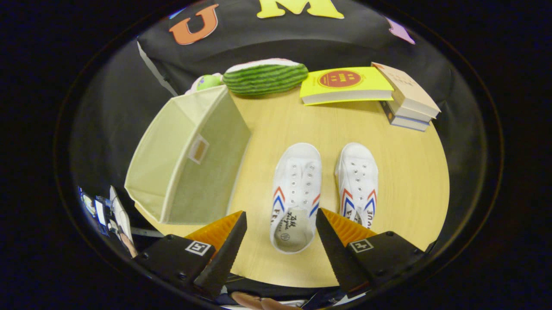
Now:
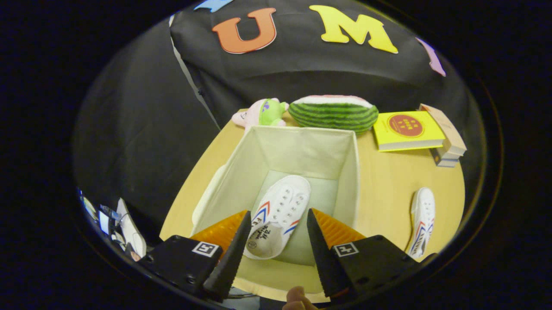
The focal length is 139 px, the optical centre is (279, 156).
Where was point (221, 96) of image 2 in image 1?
[182, 79]
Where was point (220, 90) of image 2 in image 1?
[180, 74]
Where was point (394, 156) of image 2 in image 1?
[322, 110]
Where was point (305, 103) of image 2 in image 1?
[228, 72]
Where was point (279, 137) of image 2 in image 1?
[186, 103]
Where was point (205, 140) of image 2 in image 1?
hidden
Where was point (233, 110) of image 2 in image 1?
hidden
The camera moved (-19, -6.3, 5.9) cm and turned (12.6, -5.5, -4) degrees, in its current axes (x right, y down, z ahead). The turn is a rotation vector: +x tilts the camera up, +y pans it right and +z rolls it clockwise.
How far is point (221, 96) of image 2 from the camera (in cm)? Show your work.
In image 1: (182, 79)
Lens distortion: too large to triangulate
Estimated depth ≈ 69.8 cm
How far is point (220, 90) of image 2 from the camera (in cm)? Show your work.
In image 1: (180, 74)
Lens distortion: too large to triangulate
Estimated depth ≈ 65.6 cm
